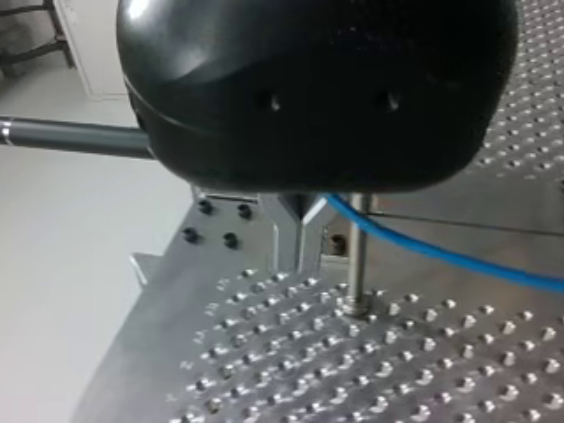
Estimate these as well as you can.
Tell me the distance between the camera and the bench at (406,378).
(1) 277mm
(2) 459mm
(1)
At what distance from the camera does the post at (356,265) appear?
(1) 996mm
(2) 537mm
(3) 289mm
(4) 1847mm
(3)
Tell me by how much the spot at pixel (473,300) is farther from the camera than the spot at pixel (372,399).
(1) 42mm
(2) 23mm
(1)
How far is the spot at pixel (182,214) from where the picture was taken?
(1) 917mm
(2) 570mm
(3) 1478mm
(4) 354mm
(3)
